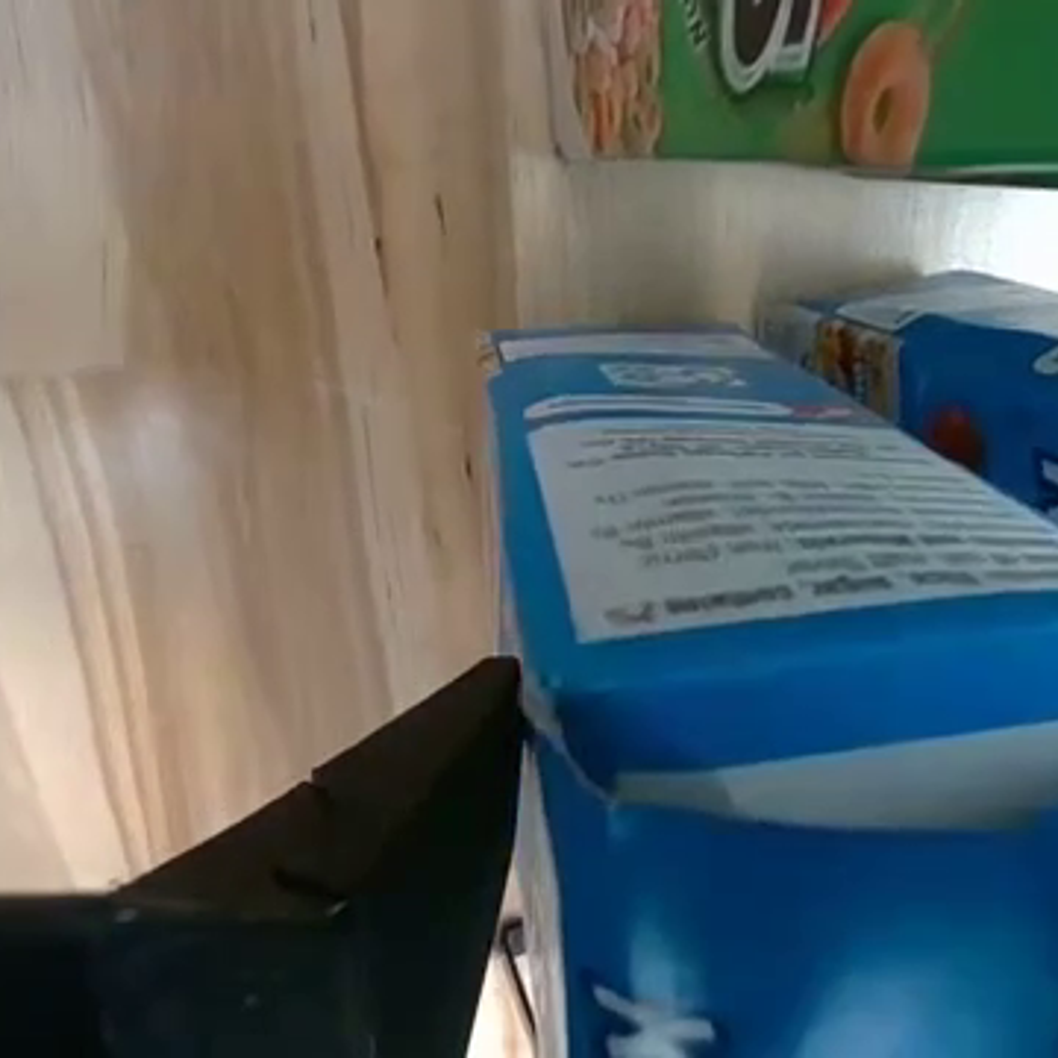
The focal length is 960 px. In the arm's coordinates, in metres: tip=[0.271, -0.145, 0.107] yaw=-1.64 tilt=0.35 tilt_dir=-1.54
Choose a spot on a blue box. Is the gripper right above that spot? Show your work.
Blue box: pixel (856, 677)
Spot straight below the gripper: (499, 461)
Error right in the image: about -0.012 m (as if seen from straight overhead; perspective puts the point's pixel right of the landing spot)
Error up in the image: about 0.024 m (as if seen from straight overhead; perspective puts the point's pixel below the landing spot)
Image right, in the arm's axes = (cos(yaw), sin(yaw)) = (cos(-1.64), sin(-1.64)) = (-0.069, -0.998)
Image up, in the arm's axes = (-sin(yaw), cos(yaw)) = (0.998, -0.069)
Move = error right * image right + error up * image up = -0.012 * (-0.069, -0.998) + 0.024 * (0.998, -0.069) = (0.025, 0.010) m
Target = tip + move = (0.271, -0.145) + (0.025, 0.010) = (0.296, -0.135) m
Distance to move = sqrt(0.025^2 + 0.010^2) = 0.027 m
Lined up (within 0.02 m)? 0.027 >= 0.02, so no
